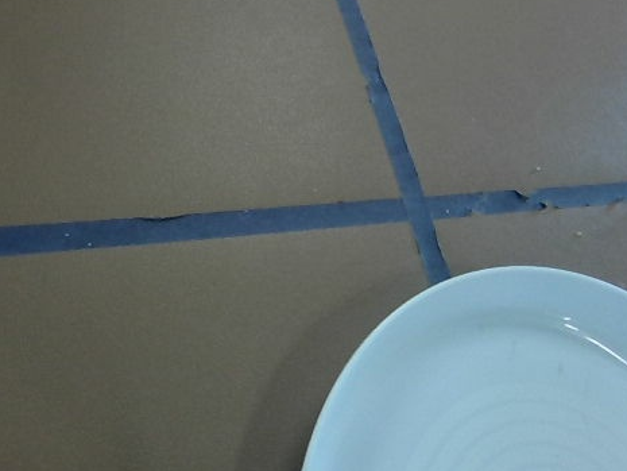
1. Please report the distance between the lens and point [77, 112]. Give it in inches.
About 8.4 in.
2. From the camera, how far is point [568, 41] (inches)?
12.3 in or so.
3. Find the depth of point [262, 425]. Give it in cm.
About 18.8 cm from the camera.
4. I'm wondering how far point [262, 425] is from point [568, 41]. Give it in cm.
Around 24.1 cm, point to point.
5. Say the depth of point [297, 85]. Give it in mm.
Roughly 250 mm.
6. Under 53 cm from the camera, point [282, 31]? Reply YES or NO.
YES
